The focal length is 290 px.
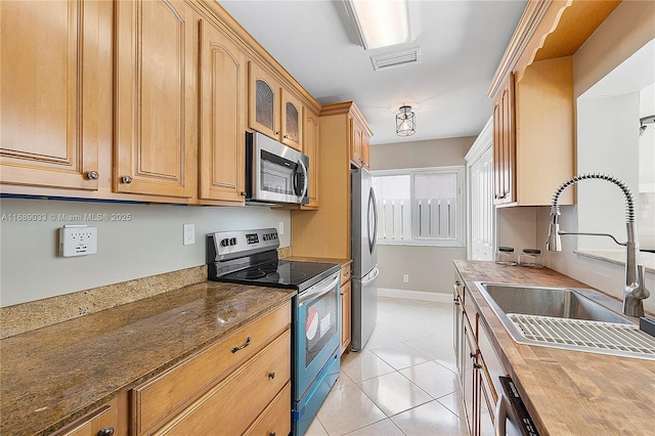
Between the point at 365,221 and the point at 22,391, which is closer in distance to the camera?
the point at 22,391

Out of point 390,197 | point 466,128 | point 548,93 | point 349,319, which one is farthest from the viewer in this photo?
point 390,197

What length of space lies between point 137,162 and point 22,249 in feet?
1.53

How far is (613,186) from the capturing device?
63.6 inches

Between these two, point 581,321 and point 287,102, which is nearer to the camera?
point 581,321

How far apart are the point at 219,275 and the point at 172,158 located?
2.71 ft

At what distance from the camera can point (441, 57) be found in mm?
2092

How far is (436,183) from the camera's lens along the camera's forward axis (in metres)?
4.35

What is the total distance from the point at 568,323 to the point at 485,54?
1874 mm

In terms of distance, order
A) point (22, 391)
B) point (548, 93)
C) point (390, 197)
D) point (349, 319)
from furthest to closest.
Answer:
1. point (390, 197)
2. point (349, 319)
3. point (548, 93)
4. point (22, 391)

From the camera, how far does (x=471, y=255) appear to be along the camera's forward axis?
3.96 metres

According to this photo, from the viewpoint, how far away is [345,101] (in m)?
2.87

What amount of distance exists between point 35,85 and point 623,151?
2637mm

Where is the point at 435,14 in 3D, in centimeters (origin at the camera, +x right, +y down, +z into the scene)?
(62, -117, 164)

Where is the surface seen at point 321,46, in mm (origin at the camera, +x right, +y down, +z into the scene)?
(-39, -1187, 1976)

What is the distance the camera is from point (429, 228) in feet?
14.3

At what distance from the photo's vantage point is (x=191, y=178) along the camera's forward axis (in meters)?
1.36

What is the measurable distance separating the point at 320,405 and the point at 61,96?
208cm

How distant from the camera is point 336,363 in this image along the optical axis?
2.19 m

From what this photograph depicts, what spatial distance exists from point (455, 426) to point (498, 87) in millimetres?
2338

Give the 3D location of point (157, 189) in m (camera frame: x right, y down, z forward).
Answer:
(-0.69, -0.11, 1.16)

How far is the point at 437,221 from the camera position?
434cm
